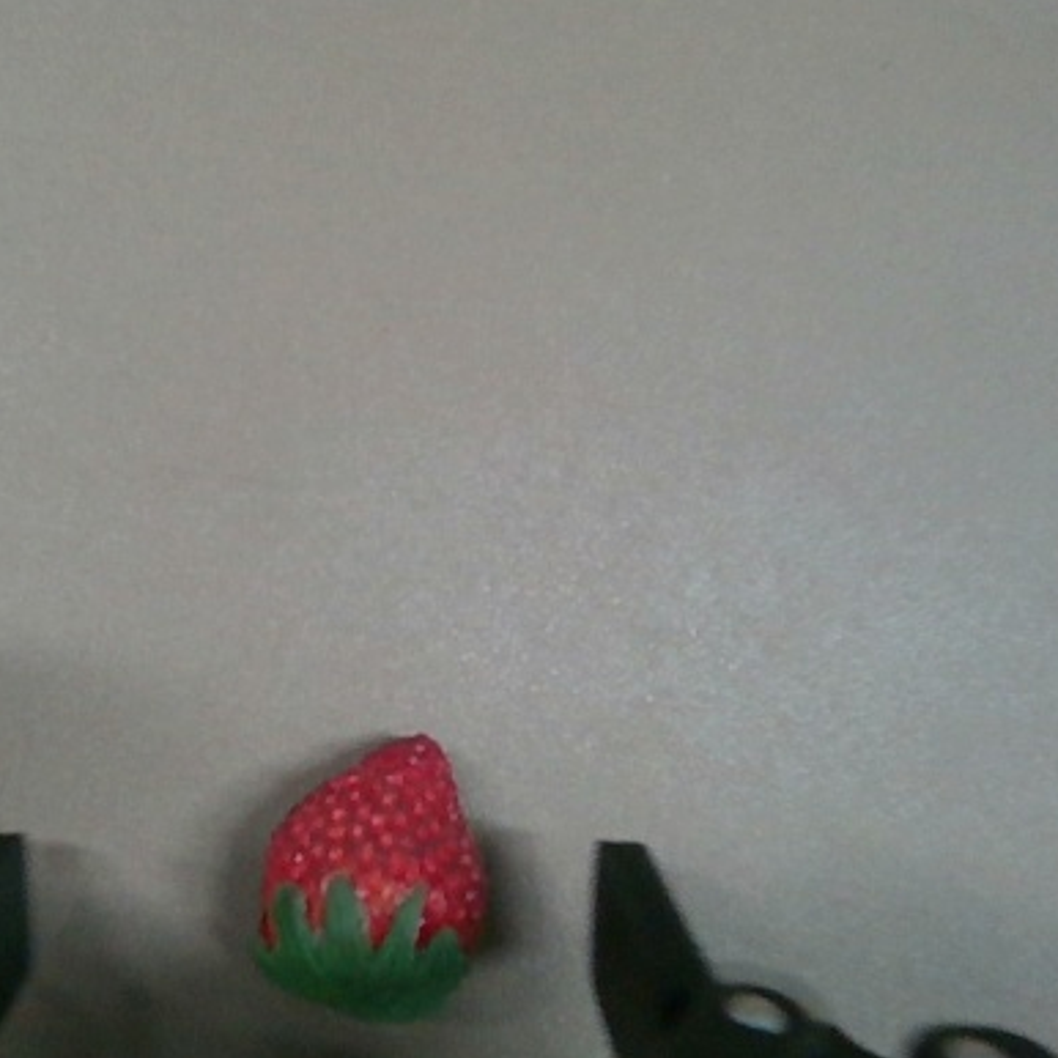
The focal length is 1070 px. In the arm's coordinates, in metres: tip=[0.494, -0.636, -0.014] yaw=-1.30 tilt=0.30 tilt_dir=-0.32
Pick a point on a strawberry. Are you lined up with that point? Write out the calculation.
Strawberry: pixel (374, 892)
Going straight down, the gripper lands at: (312, 909)
Gap right in the image ≈ 0.005 m
Gap up in the image ≈ 0.009 m
Image right, in the arm's axes = (cos(yaw), sin(yaw)) = (cos(-1.30), sin(-1.30)) = (0.267, -0.964)
Image up, in the arm's axes = (-sin(yaw), cos(yaw)) = (0.964, 0.267)
Move = gap right * image right + gap up * image up = 0.005 * (0.267, -0.964) + 0.009 * (0.964, 0.267) = (0.010, -0.002) m
Goal = tip + move = (0.494, -0.636) + (0.010, -0.002) = (0.504, -0.638) m
Length of the move = sqrt(0.010^2 + (-0.002)^2) = 0.010 m
Lined up (within 0.02 m)? 0.010 < 0.02, so yes
